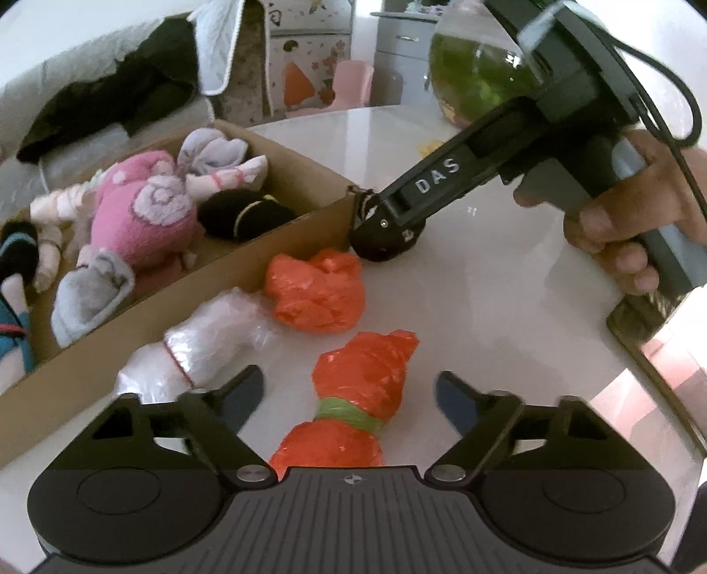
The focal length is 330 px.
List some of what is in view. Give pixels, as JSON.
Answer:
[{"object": "green band", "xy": [347, 414]}]

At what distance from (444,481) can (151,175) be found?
0.24 metres

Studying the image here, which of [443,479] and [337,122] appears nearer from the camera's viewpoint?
[443,479]

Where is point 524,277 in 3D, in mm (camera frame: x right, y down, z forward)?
(130, -18, 229)

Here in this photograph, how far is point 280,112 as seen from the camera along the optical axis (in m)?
1.19

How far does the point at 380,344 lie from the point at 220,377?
0.08 meters

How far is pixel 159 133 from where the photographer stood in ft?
2.49

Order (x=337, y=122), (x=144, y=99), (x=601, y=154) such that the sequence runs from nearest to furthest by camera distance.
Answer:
1. (x=601, y=154)
2. (x=337, y=122)
3. (x=144, y=99)

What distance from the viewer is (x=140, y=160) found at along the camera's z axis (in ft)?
0.60

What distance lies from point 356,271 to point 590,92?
151mm

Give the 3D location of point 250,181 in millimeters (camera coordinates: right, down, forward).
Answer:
(-81, -94, 240)

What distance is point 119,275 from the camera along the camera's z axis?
0.13m

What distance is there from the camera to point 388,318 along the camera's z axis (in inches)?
7.59

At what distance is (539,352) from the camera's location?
182 mm

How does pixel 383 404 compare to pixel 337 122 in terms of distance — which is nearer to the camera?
pixel 383 404

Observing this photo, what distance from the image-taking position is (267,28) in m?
0.76

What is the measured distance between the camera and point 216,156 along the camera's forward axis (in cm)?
25.2

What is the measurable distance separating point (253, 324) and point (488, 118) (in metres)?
0.14
